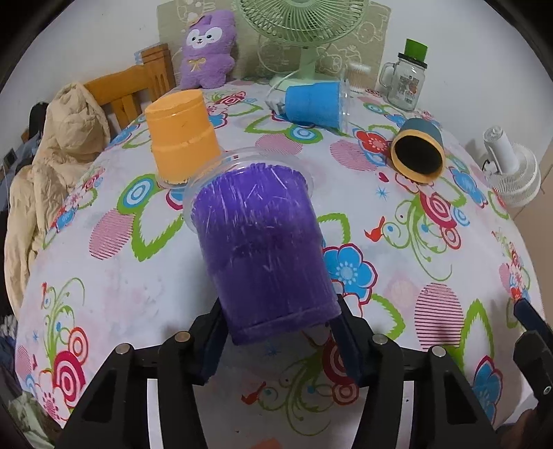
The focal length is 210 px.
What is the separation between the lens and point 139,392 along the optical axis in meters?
0.051

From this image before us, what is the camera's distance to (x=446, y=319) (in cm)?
11.9

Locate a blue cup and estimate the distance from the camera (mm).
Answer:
(315, 104), 220 mm

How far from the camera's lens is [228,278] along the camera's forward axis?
0.271 feet

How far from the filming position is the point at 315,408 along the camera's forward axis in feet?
0.304

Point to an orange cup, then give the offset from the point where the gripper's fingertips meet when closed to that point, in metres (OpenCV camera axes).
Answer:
(181, 135), offset (-0.078, -0.121, 0.014)

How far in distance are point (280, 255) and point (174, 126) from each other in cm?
13.9

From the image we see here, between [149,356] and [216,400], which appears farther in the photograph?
[216,400]

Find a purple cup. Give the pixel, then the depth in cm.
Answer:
[263,249], 8.0 cm

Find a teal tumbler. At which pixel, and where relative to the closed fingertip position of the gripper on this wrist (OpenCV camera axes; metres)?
(416, 152), offset (0.178, -0.149, 0.084)

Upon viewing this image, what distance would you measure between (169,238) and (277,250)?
11.4 cm

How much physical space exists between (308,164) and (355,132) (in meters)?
0.120

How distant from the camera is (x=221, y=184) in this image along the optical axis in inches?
3.48

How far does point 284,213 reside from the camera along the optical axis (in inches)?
3.34

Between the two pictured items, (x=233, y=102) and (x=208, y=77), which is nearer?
(x=233, y=102)

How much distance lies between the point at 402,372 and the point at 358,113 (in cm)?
38.1

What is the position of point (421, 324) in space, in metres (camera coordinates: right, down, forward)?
(0.102, 0.060, 0.119)

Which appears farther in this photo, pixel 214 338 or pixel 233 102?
pixel 233 102

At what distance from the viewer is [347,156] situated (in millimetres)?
219

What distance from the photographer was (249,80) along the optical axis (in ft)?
1.344

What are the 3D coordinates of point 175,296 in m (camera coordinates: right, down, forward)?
(-0.070, 0.038, 0.128)
